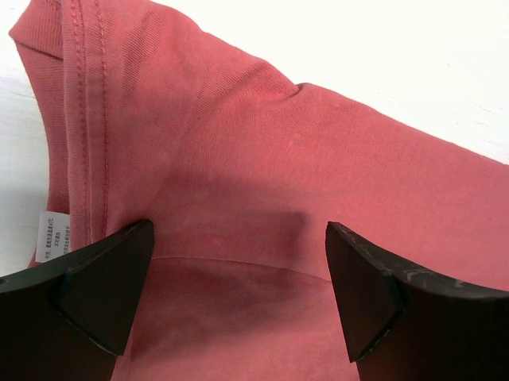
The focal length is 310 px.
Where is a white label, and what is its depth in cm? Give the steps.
Position in the image: (54, 236)
Edge pixels: (38, 236), (69, 239)
Size in pixels = sqrt((69 - 38)**2 + (239 - 236)**2) = 31 px
Physical size ~ 1.2 cm
Distance = focal length * physical size / size in pixels = 310 * 1.2 / 31 = 12.0 cm
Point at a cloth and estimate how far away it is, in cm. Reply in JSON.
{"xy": [262, 159], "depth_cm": 15.4}
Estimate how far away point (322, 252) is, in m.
0.18
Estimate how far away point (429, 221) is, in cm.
20.5
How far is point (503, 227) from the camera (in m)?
0.23
